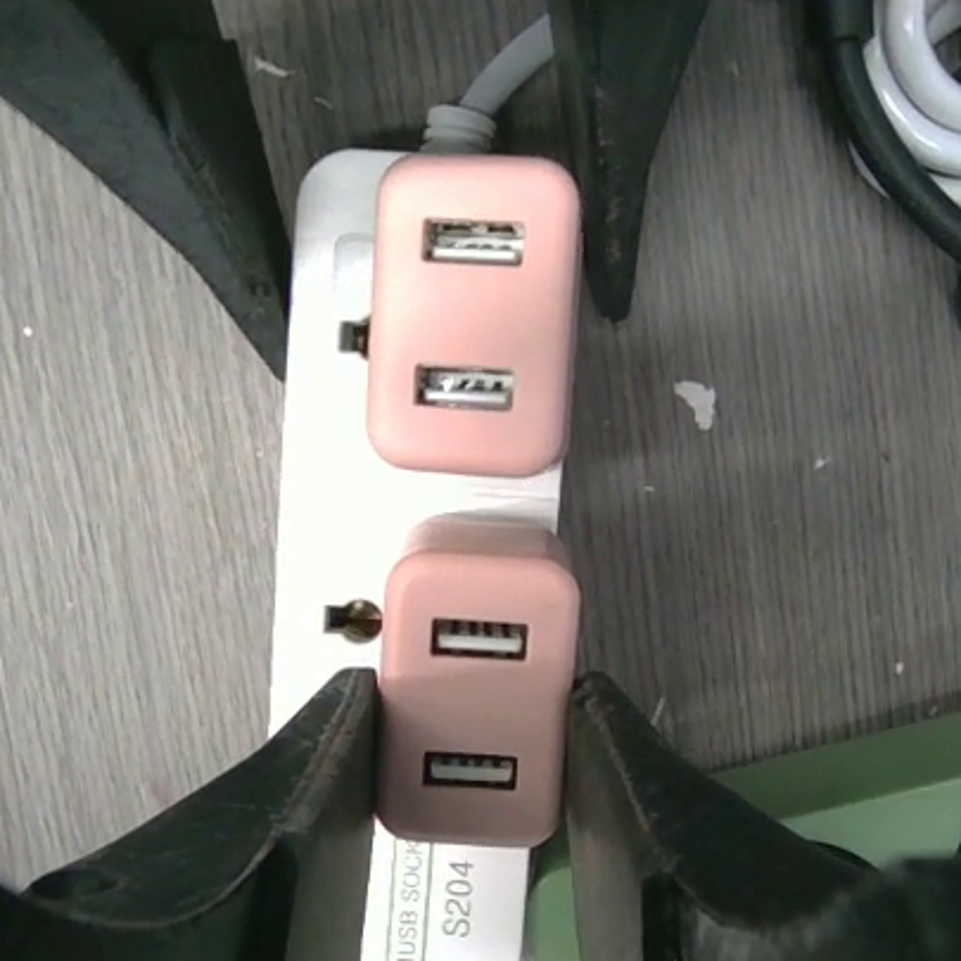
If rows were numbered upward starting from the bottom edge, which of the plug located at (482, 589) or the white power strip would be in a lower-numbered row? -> The white power strip.
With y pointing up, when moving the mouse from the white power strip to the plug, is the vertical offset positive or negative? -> Positive.
